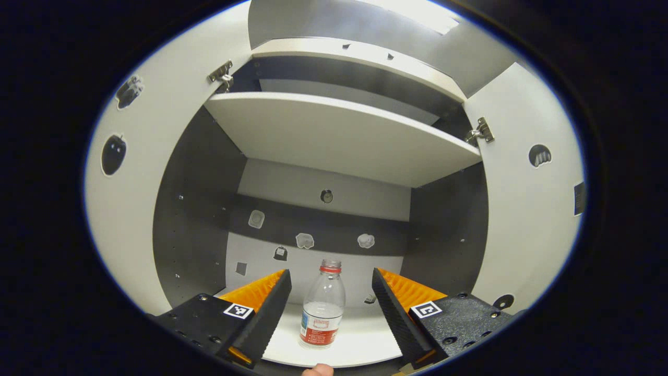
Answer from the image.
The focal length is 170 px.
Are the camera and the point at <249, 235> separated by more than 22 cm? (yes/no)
yes
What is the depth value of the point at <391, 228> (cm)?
42.2 cm
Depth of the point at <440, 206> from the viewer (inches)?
12.4 in
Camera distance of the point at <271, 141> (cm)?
30.0 cm
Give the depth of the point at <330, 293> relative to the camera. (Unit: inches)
7.4 in
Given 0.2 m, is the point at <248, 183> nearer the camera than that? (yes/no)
no
